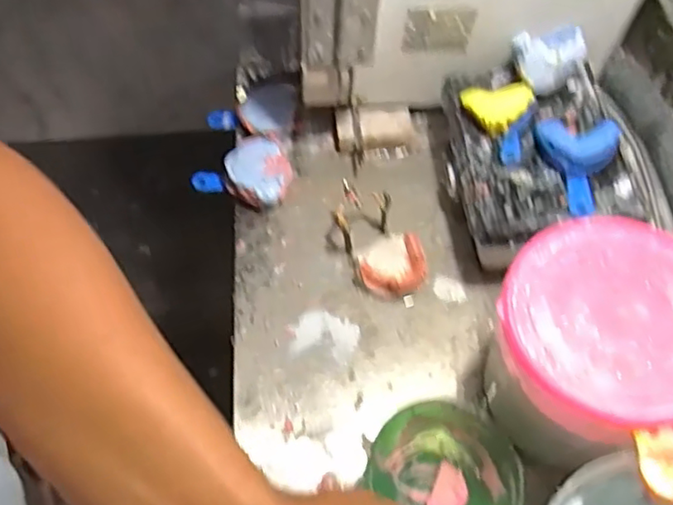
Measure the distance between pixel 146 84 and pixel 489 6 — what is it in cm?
185.8

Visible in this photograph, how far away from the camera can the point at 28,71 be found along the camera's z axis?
2.254 metres

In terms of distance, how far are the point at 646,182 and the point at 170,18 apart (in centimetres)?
188.2

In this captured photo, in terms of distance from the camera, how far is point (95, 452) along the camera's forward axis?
26.5 cm

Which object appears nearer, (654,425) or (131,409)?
(131,409)

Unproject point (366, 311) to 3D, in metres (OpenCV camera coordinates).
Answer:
(0.030, 0.060, 0.632)

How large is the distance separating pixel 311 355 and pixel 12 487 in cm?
35.4

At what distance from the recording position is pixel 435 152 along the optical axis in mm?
700

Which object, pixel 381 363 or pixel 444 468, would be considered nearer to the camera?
pixel 444 468

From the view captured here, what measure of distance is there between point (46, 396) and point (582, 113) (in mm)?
562

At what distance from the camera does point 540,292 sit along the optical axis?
0.449 metres

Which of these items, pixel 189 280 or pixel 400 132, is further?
pixel 189 280

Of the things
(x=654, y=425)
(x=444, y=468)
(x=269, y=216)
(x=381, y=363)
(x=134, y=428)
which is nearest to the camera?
(x=134, y=428)

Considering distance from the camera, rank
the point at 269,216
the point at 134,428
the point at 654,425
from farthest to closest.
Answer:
the point at 269,216
the point at 654,425
the point at 134,428

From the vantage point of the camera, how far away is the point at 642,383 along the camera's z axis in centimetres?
41.1

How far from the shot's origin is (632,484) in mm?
442

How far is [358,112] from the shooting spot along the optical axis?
2.366 ft

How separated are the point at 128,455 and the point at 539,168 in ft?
1.557

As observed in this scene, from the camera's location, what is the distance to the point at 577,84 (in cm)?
63.8

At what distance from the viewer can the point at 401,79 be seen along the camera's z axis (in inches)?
28.79

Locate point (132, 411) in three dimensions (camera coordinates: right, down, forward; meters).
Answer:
(-0.087, 0.068, 0.267)

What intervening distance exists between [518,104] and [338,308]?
0.269 m

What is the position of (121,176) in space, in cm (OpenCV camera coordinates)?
(-60.9, -21.4, 175.8)
